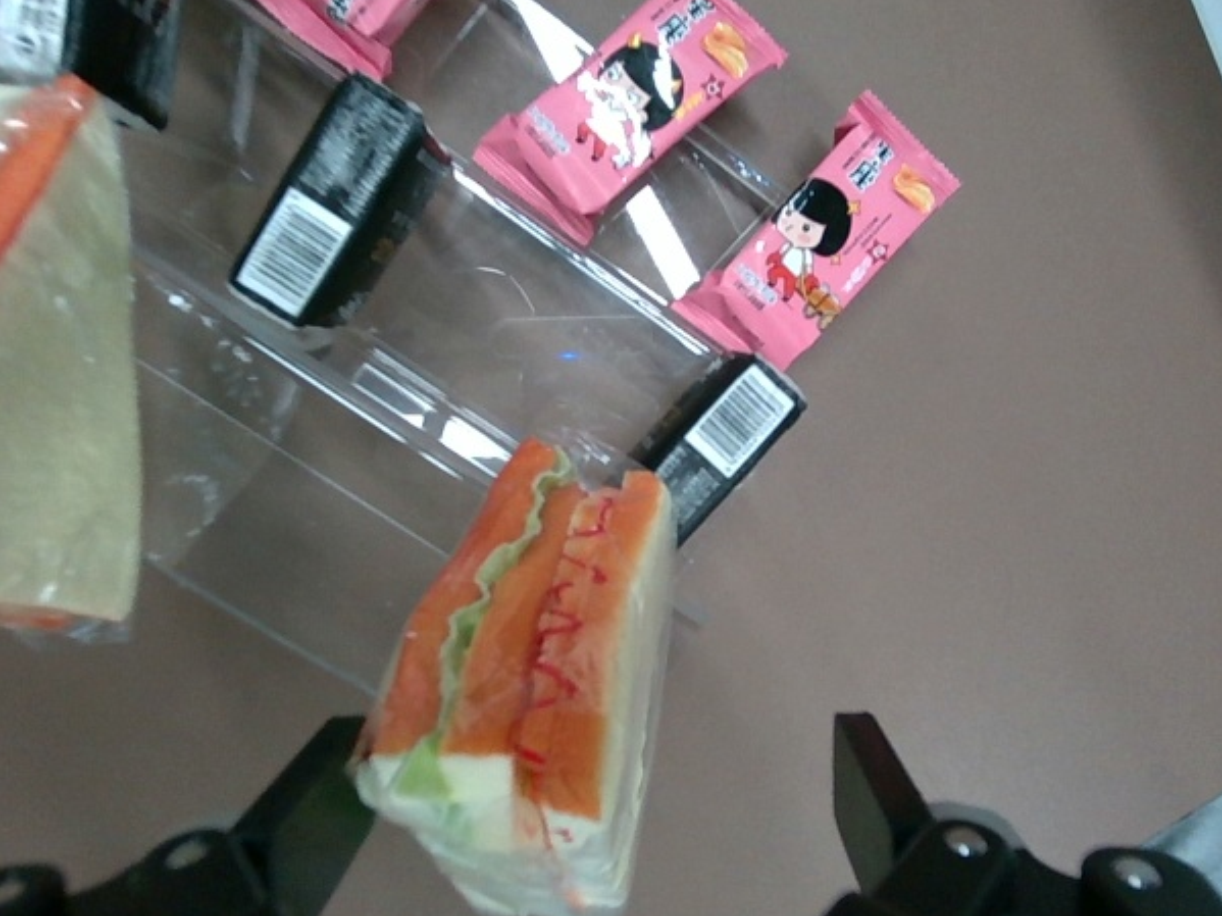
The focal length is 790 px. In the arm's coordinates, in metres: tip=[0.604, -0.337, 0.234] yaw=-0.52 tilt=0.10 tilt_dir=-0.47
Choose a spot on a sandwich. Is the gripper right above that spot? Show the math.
Sandwich: at (529, 694)
Where the gripper would land: (610, 721)
Offset right in the picture ≈ -0.016 m
Offset up in the picture ≈ 0.005 m
Picture right, in the arm's axes = (cos(yaw), sin(yaw)) = (cos(-0.52), sin(-0.52)) = (0.868, -0.497)
Picture up, in the arm's axes = (-sin(yaw), cos(yaw)) = (0.497, 0.868)
Move = offset right · picture right + offset up · picture up = -0.016 · (0.868, -0.497) + 0.005 · (0.497, 0.868) = (-0.011, 0.012) m
Target = tip + move = (0.604, -0.337) + (-0.011, 0.012) = (0.593, -0.325) m
Length of the move = √((-0.011)² + 0.012²) = 0.016 m
Lined up (within 0.02 m)? 0.016 < 0.02, so yes
